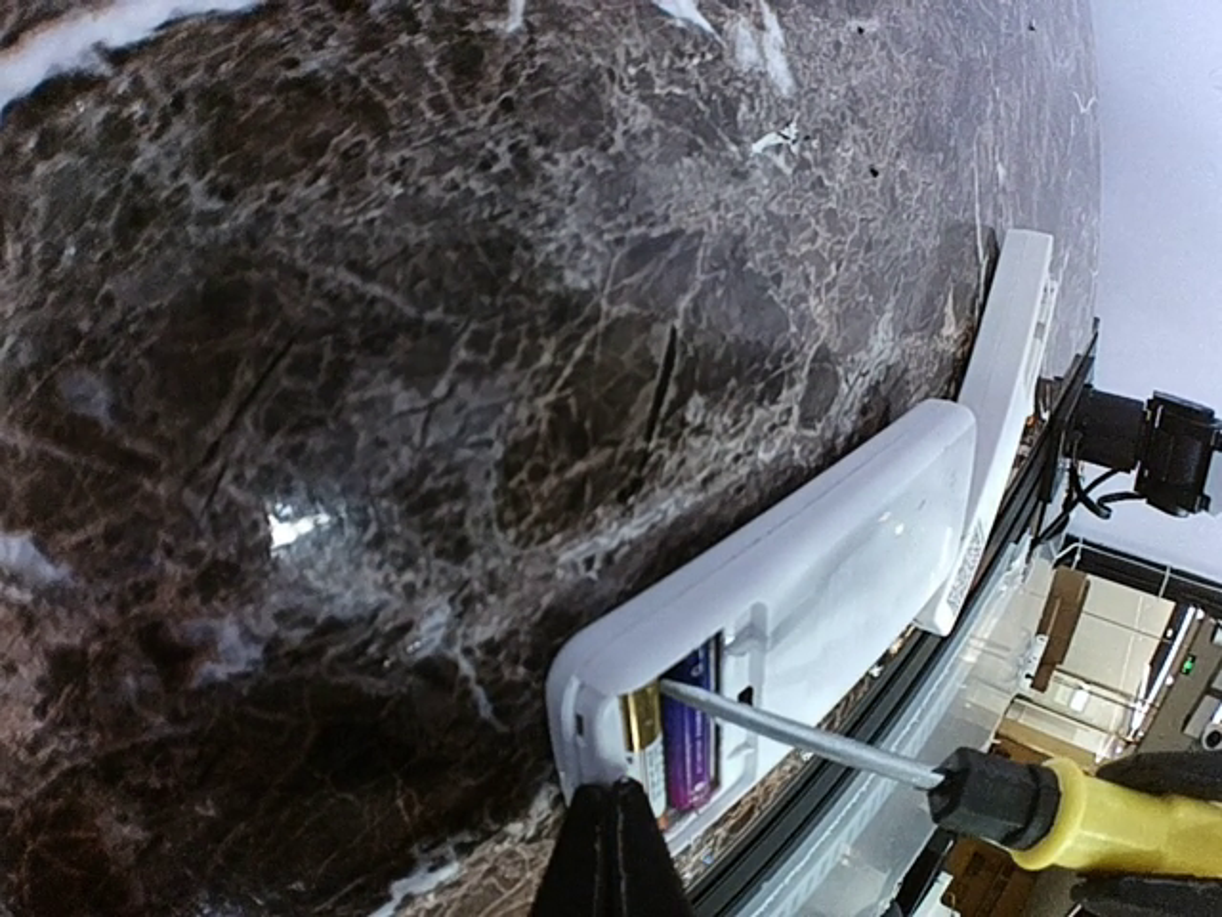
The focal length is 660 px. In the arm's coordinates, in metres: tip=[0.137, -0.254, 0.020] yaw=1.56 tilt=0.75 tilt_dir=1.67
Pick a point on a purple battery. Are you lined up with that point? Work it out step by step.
Purple battery: pixel (690, 744)
Where the gripper would land, going straight down: (559, 767)
Gap right in the picture ≈ 0.016 m
Gap up in the picture ≈ 0.005 m
Picture right, in the arm's axes = (cos(yaw), sin(yaw)) = (cos(1.56), sin(1.56)) = (0.011, 1.000)
Picture up, in the arm's axes = (-sin(yaw), cos(yaw)) = (-1.000, 0.011)
Move = gap right * picture right + gap up * picture up = 0.016 * (0.011, 1.000) + 0.005 * (-1.000, 0.011) = (-0.005, 0.016) m
New position = tip + move = (0.137, -0.254) + (-0.005, 0.016) = (0.132, -0.238) m
Length of the move = sqrt((-0.005)^2 + 0.016^2) = 0.017 m
Lined up (within 0.02 m)? 0.017 < 0.02, so yes
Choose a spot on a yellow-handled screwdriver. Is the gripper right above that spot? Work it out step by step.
Yellow-handled screwdriver: pixel (1058, 816)
Where the gripper would land, going straight down: (559, 767)
Gap right in the picture ≈ 0.035 m
Gap up in the picture ≈ 0.007 m, after correcting for the viewing angle (in raw pixels, the point is below the landing spot)
Picture right, in the arm's axes = (cos(yaw), sin(yaw)) = (cos(1.56), sin(1.56)) = (0.011, 1.000)
Picture up, in the arm's axes = (-sin(yaw), cos(yaw)) = (-1.000, 0.011)
Move = gap right * picture right + gap up * picture up = 0.035 * (0.011, 1.000) + 0.007 * (-1.000, 0.011) = (-0.007, 0.035) m
New position = tip + move = (0.137, -0.254) + (-0.007, 0.035) = (0.130, -0.219) m
Length of the move = sqrt((-0.007)^2 + 0.035^2) = 0.036 m
Lined up (within 0.02 m)? 0.036 >= 0.02, so no
